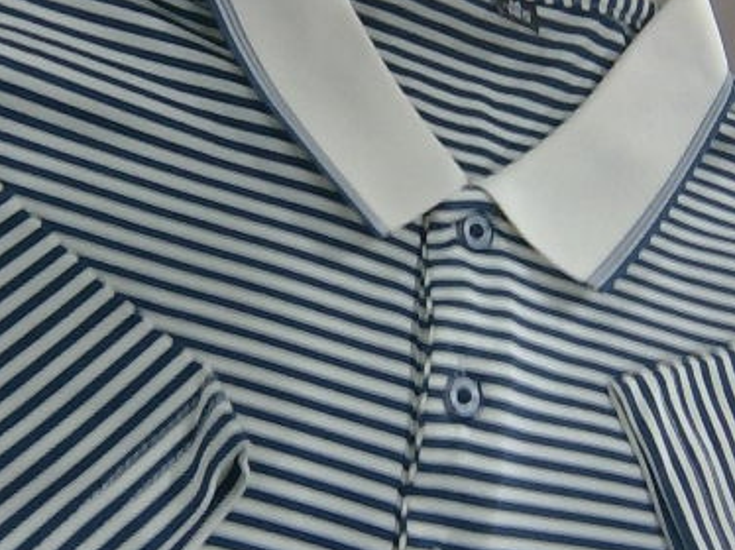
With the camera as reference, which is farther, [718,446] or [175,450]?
[718,446]

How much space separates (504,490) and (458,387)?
0.029 m

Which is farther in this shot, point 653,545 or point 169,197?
point 653,545

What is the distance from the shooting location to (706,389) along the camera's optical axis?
0.289 m

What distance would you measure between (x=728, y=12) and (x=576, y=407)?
0.171 m

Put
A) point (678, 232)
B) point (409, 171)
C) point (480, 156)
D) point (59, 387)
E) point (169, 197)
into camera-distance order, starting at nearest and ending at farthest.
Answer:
point (59, 387) → point (169, 197) → point (409, 171) → point (480, 156) → point (678, 232)

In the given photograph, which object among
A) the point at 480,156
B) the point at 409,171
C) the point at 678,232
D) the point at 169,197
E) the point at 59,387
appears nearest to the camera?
the point at 59,387

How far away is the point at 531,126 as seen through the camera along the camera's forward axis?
0.289 metres

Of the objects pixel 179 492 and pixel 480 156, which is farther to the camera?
pixel 480 156

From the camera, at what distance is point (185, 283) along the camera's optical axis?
0.750ft

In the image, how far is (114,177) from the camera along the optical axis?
0.227 metres

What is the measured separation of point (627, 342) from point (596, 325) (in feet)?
0.040

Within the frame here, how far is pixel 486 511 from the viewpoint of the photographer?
0.244m

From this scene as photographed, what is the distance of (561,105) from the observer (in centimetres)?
29.4

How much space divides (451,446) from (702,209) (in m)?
0.131

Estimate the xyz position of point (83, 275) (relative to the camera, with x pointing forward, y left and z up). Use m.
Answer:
(0.216, 0.068, 0.000)

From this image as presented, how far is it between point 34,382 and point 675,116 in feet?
0.699

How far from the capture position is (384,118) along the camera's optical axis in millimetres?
256

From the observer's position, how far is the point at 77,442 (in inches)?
8.12

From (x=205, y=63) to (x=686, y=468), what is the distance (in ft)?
0.588

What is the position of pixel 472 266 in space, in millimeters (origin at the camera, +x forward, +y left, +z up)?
(261, -29, 3)

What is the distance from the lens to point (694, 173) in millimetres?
311

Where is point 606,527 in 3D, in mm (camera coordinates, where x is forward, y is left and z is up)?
(263, -65, -69)
